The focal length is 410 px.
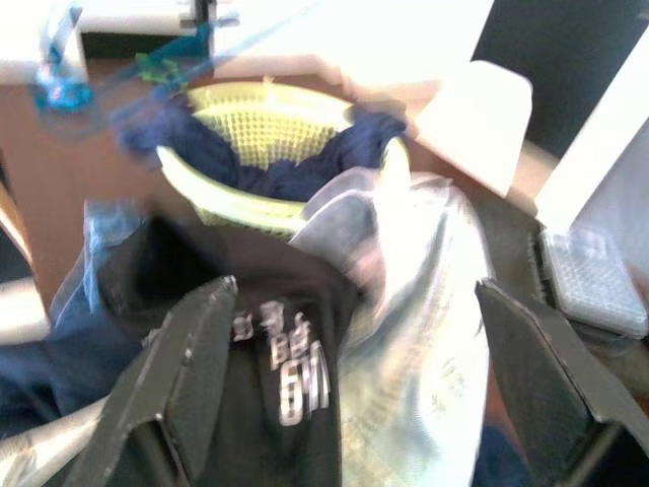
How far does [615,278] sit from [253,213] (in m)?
0.384

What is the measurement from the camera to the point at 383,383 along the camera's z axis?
0.203 meters

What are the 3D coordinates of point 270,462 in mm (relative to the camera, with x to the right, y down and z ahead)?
(-21, 86, 159)

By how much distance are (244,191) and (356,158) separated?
0.150 m

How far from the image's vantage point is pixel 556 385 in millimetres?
73

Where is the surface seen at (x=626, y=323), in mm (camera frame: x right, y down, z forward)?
(298, 84, 410)

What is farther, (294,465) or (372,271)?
(372,271)

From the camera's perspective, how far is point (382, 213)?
22.5cm

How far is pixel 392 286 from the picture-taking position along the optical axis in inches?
8.30

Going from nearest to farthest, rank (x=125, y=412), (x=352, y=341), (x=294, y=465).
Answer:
1. (x=125, y=412)
2. (x=294, y=465)
3. (x=352, y=341)

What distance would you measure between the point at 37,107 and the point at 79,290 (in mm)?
428

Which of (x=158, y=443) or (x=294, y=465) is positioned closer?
(x=158, y=443)

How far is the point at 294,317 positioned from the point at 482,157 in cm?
105.2

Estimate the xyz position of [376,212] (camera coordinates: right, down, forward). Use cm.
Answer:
(2.9, -1.5, 23.5)

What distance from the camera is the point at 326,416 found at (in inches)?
6.55

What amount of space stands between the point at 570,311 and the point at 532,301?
38.6cm

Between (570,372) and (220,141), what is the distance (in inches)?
17.89

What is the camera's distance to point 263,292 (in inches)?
7.56

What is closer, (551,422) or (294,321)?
(551,422)

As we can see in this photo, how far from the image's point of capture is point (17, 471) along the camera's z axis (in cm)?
17.5

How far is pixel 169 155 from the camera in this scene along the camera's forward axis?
16.46 inches

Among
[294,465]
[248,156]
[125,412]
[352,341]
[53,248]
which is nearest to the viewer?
[125,412]

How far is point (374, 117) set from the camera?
562 millimetres
